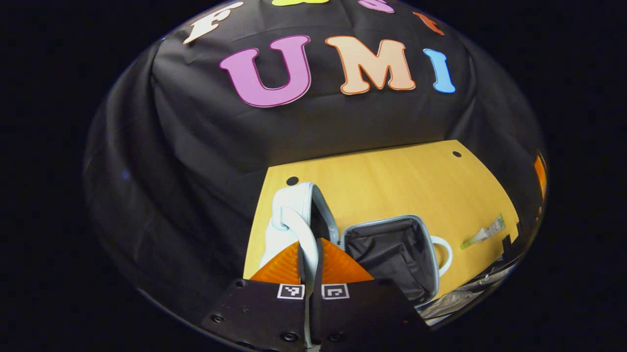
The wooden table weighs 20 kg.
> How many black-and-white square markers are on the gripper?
There are two black-and-white square markers on the gripper.
> More than 10 in between the camera and the wooden table seen at (x=392, y=186)? Yes or no?
yes
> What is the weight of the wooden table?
The wooden table weighs 20 kg.
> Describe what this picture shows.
A gripper with orange fingers is at an open, pale bag with a dark lining on a wooden table, in front of a black cloth with colorful letters on it.
> I'd like the distance from the camera to point (x=325, y=160).
26.0 in
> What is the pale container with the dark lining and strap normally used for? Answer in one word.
Carrying
> Report the point-to-point distance between the cloth wall seen at (x=196, y=161) and the spot seen at (x=300, y=230).
27.2 in
